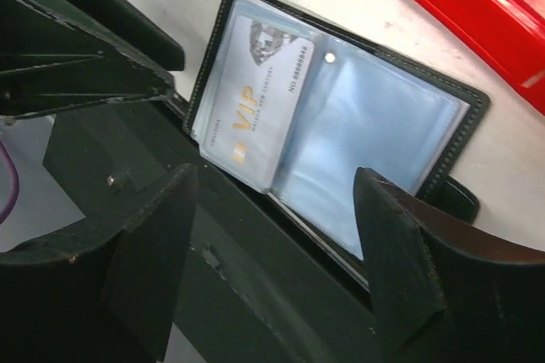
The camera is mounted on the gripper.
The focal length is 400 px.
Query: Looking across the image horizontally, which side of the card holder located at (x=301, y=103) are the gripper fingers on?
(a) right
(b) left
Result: b
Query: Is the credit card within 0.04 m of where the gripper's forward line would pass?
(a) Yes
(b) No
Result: a
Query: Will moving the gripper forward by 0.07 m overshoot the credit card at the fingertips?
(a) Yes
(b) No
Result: b
